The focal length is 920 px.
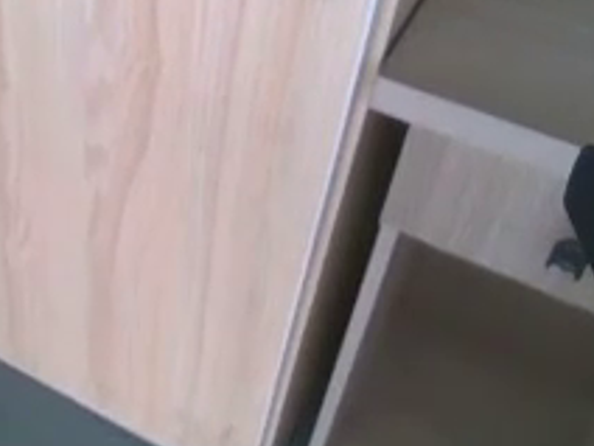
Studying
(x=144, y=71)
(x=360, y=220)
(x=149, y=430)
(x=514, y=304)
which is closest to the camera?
(x=144, y=71)

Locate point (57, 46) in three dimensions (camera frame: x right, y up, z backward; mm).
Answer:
(-183, 135, -683)

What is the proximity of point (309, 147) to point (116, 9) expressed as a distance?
169mm

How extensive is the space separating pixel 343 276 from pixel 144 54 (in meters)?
0.279

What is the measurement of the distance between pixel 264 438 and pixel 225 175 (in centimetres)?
33.9

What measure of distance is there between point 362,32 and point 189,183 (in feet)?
0.687

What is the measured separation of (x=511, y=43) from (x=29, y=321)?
1.890ft

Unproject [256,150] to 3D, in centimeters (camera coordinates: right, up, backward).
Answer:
(-3.2, 5.3, -68.4)

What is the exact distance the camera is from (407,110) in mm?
616

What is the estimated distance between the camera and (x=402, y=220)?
2.287ft

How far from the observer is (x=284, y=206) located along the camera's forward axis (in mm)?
710

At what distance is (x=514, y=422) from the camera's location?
1082mm

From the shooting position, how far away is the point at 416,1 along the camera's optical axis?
64.0 cm

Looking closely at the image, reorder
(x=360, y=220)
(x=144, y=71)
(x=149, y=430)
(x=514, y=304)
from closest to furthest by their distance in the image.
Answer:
(x=144, y=71)
(x=360, y=220)
(x=149, y=430)
(x=514, y=304)

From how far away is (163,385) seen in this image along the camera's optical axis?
942 millimetres

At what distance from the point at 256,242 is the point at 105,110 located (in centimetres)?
16.1

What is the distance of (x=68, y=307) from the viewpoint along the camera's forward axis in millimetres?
912

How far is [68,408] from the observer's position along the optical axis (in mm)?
1107

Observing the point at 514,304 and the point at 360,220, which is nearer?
the point at 360,220

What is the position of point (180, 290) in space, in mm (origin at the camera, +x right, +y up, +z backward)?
(-106, -61, -824)

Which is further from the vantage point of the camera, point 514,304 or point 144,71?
point 514,304

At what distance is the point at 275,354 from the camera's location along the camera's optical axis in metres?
0.837
